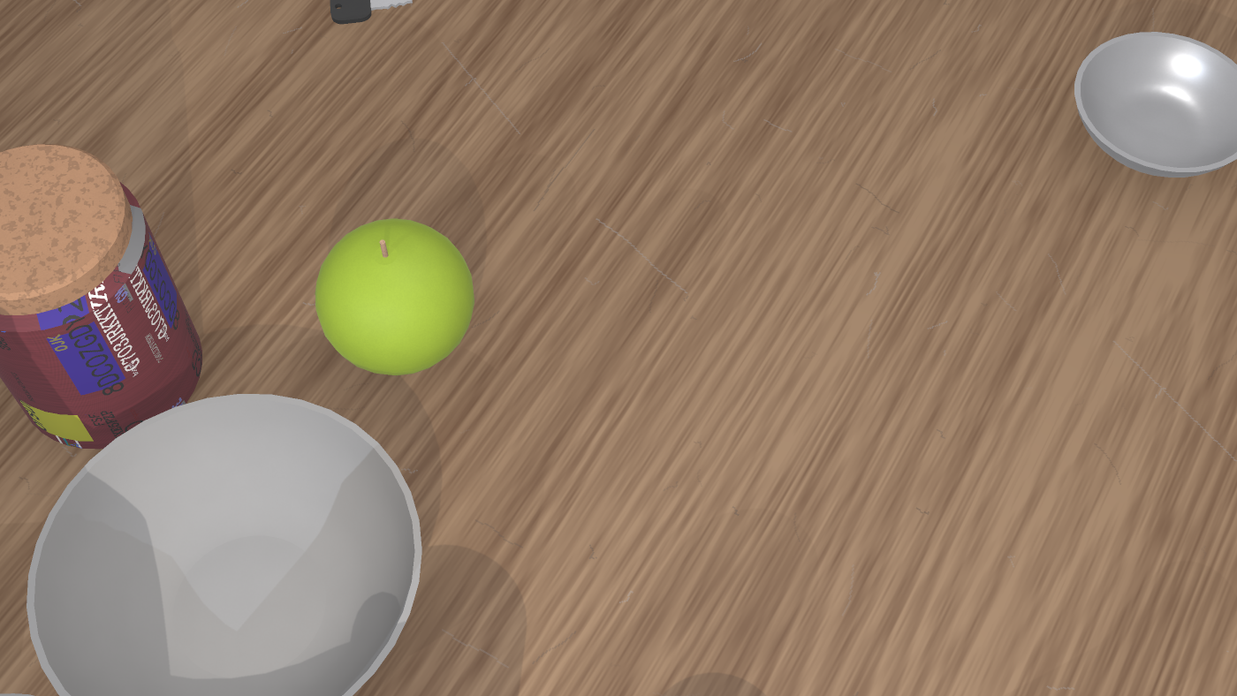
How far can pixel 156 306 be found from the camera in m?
0.65

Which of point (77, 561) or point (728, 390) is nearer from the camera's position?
point (77, 561)

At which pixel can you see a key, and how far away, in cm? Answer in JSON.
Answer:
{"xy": [360, 9], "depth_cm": 84.5}

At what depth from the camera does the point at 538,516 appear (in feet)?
2.24

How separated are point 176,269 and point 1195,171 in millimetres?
513

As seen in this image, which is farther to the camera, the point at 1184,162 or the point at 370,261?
the point at 1184,162

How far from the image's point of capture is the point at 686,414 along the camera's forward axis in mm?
710

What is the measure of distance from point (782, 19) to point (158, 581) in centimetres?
45.0

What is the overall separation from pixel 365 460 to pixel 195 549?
0.294 ft

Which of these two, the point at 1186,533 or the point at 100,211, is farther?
the point at 1186,533

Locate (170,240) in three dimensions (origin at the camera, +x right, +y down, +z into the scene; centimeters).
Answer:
(-22.8, -5.5, 76.4)

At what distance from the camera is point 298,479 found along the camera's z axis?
67.3 centimetres

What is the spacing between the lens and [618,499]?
687 mm

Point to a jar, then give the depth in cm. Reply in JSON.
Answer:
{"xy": [86, 301], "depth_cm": 61.2}

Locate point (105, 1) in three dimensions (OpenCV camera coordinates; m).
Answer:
(-0.291, -0.197, 0.853)

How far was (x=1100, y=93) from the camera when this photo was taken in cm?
80.1

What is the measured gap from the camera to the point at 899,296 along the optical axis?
2.443ft

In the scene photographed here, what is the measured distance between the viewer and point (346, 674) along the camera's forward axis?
0.62 meters

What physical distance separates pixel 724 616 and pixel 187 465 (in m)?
0.25
